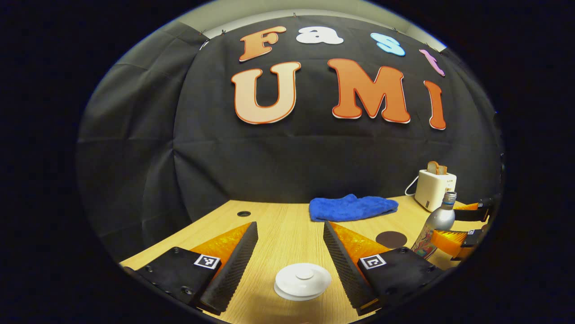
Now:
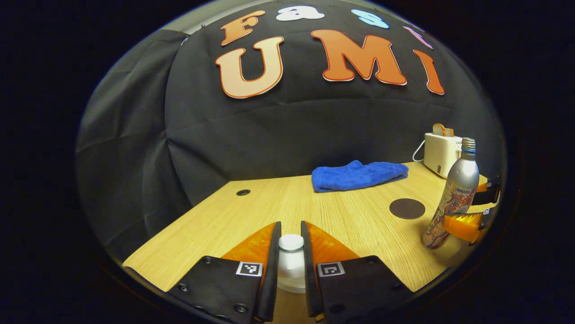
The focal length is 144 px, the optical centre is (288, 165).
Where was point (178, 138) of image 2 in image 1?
[185, 151]
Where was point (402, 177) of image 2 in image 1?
[392, 211]
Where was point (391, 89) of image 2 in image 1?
[393, 127]
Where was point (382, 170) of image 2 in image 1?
[374, 205]
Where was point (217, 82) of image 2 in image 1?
[230, 101]
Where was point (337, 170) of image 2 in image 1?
[333, 202]
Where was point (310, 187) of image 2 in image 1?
[307, 215]
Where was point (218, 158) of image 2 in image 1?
[222, 177]
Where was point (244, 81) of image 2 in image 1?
[256, 106]
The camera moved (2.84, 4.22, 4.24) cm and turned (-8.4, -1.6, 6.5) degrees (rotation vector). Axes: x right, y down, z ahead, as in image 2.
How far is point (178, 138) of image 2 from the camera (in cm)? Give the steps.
In image 1: (185, 151)
Lens distortion: too large to triangulate
Depth: about 54.7 cm
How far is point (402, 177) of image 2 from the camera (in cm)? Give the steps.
In image 1: (392, 211)
Lens distortion: too large to triangulate
Depth: about 40.1 cm
